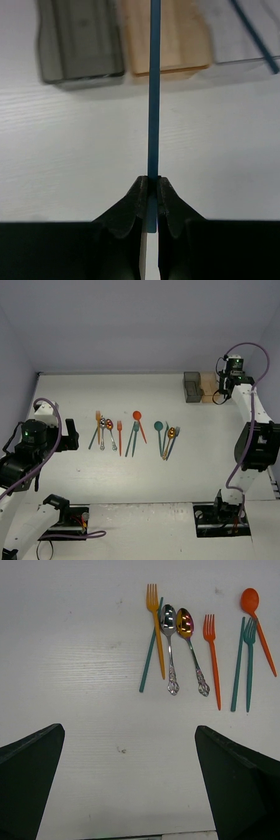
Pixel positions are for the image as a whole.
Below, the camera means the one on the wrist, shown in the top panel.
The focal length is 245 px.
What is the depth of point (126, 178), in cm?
30.2
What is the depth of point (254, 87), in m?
0.31
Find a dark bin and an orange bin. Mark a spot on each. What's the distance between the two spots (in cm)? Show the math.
Dark bin: at (80, 43), depth ≈ 28.5 cm
Orange bin: at (182, 37), depth ≈ 29.8 cm
Difference across the image ≈ 12.2 cm
Depth difference = 29.8 − 28.5 = 1.3 cm
Distance = √(difference across the image² + depth difference²) = √(12.2² + 1.3²) = 12.3 cm
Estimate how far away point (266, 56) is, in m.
0.24
